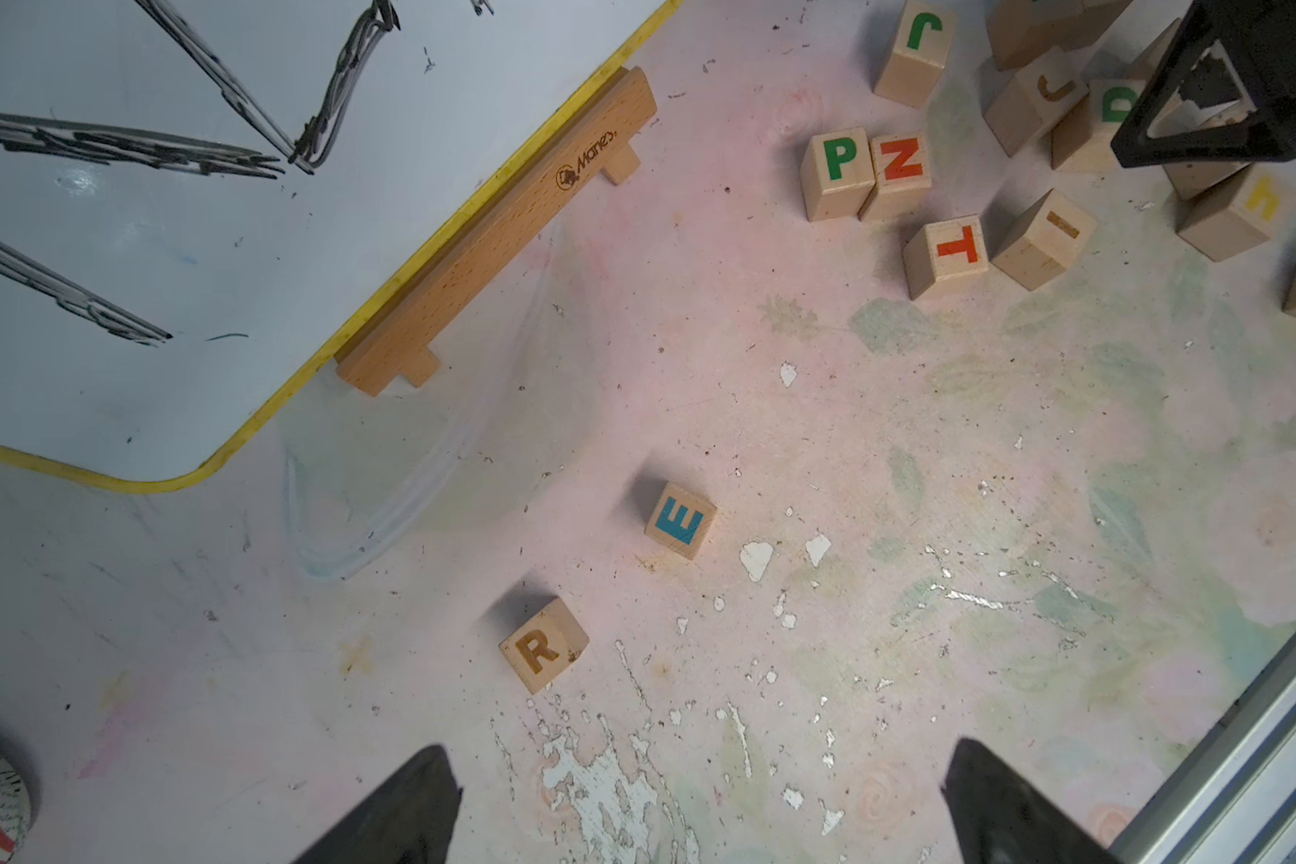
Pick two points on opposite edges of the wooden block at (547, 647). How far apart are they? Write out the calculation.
True size ≈ 2.9 cm
Edge pixels: (526, 623), (565, 669)
Apparent size = √((565 − 526)² + (669 − 623)²) = 60 px
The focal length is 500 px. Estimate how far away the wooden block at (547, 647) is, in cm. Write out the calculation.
Distance = focal length × true size / apparent size = 500 × 2.9 / 60 = 24.2 cm
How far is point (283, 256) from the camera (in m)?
0.202
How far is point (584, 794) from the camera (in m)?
0.280
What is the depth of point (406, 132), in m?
0.203
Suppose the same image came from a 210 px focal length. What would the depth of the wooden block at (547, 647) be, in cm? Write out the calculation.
Distance = focal length × true size / apparent size = 210 × 2.9 / 60 = 10.2 cm
